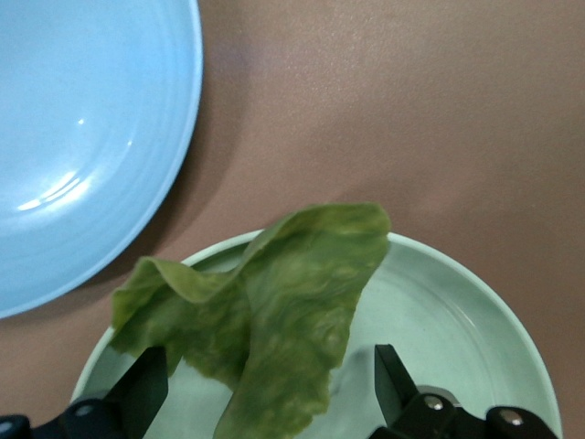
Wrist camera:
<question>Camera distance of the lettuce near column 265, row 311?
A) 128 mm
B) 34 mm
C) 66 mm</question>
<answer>A</answer>
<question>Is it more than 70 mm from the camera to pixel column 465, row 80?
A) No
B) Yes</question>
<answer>B</answer>
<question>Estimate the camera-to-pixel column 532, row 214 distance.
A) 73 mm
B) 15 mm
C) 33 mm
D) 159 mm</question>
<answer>D</answer>
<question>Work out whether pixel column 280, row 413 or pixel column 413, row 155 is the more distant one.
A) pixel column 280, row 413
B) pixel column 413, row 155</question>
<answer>B</answer>
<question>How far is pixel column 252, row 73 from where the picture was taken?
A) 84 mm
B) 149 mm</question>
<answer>B</answer>
